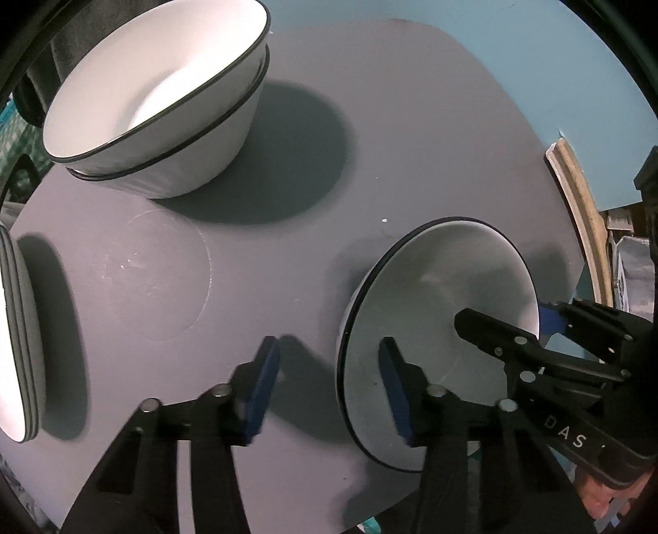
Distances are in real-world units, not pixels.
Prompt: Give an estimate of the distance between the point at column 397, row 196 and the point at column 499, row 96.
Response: That's roughly 230 mm.

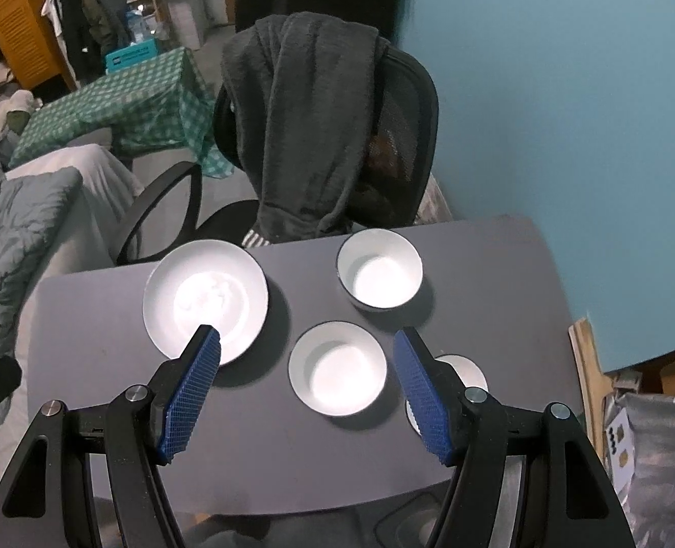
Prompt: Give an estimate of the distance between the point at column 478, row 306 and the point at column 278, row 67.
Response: That's roughly 485 mm.

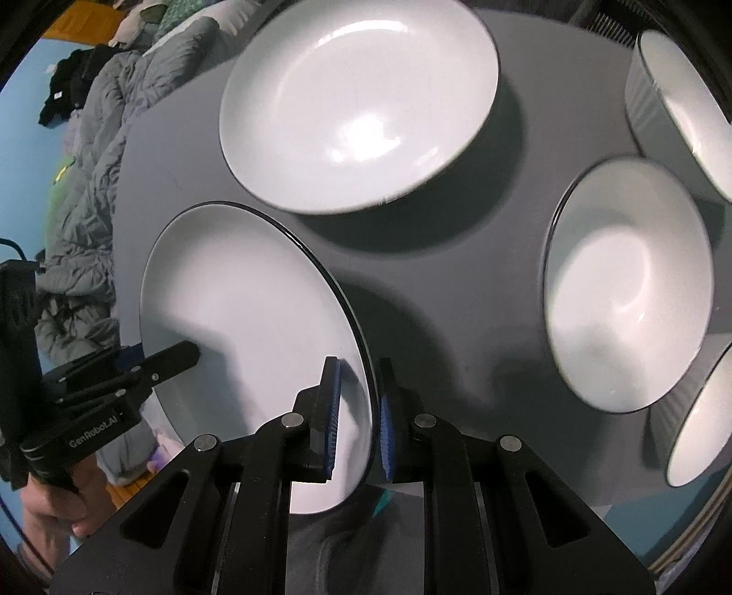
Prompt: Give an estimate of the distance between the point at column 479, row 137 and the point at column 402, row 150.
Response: That's roughly 47 mm.

